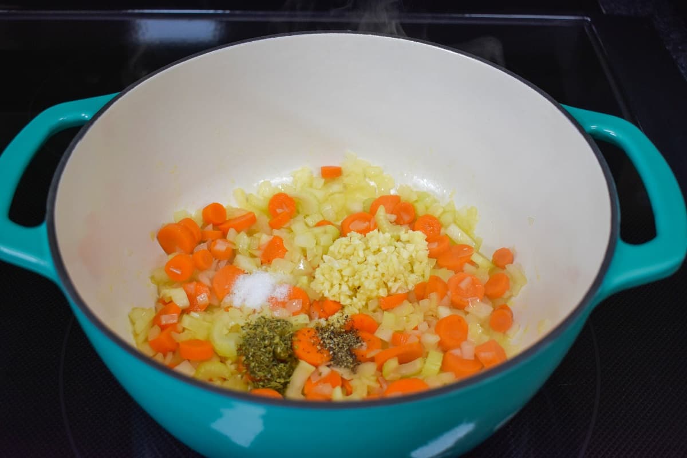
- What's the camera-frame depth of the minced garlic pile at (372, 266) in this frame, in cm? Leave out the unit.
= 50.0
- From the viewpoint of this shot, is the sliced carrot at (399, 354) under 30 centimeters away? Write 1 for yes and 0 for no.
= 0
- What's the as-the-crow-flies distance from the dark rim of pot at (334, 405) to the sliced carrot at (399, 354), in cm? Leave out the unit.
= 11.5
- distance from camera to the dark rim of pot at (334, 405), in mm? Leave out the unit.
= 361
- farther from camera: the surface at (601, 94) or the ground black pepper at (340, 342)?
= surface at (601, 94)
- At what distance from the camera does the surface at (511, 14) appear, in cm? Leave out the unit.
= 66.0
